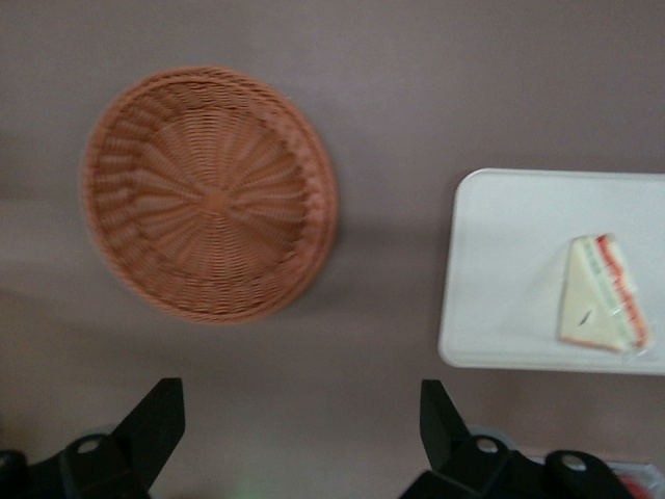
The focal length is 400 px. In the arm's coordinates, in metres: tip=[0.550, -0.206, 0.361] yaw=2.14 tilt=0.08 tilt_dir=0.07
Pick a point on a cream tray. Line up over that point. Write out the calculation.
Cream tray: pixel (499, 270)
Spot straight below the gripper: (332, 238)
Error right in the image ≈ 0.213 m
Error up in the image ≈ -0.055 m
Image right, in the arm's axes = (cos(yaw), sin(yaw)) = (cos(2.14), sin(2.14)) = (-0.539, 0.842)
Image up, in the arm's axes = (-sin(yaw), cos(yaw)) = (-0.842, -0.539)
Move = error right × image right + error up × image up = 0.213 × (-0.539, 0.842) + (-0.055) × (-0.842, -0.539) = (-0.068, 0.209) m
New position = tip + move = (0.550, -0.206) + (-0.068, 0.209) = (0.482, 0.003) m
Length of the move = √((-0.068)² + 0.209²) = 0.220 m
Lined up to begin with (within 0.02 m)? 0.220 ≥ 0.02, so no
